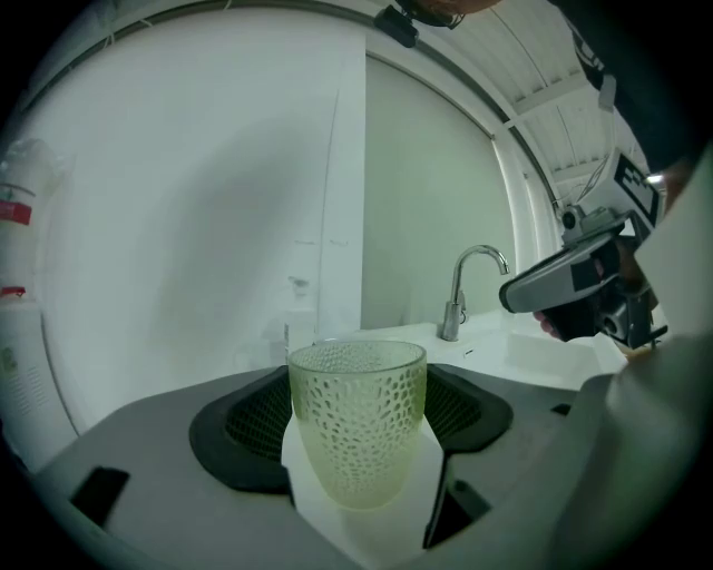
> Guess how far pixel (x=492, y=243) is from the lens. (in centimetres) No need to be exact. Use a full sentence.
The camera sees pixel (x=492, y=243) at a depth of 91 centimetres.
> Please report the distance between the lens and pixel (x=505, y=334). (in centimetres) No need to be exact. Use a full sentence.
Seen from the camera, pixel (x=505, y=334) lies at a depth of 48 centimetres.
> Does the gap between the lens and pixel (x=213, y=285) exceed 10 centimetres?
yes
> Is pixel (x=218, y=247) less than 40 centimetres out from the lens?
yes
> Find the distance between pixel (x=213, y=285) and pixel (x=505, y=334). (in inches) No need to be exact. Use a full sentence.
A string stretched from pixel (x=213, y=285) to pixel (x=505, y=334) would measure 33 inches.
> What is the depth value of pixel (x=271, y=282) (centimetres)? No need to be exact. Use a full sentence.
From the lens, pixel (x=271, y=282) is about 30 centimetres away.
